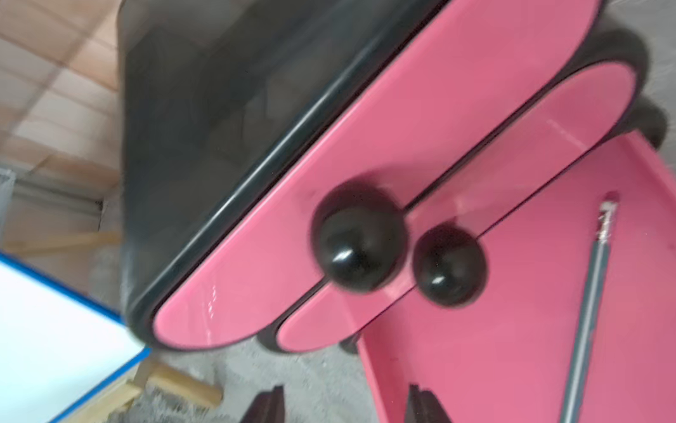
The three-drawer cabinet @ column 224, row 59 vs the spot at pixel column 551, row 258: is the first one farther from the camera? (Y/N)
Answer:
N
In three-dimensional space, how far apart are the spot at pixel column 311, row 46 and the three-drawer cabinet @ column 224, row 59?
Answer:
0.052 m
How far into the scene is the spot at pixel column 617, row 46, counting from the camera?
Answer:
0.133 m
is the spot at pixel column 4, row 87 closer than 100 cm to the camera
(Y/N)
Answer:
Y
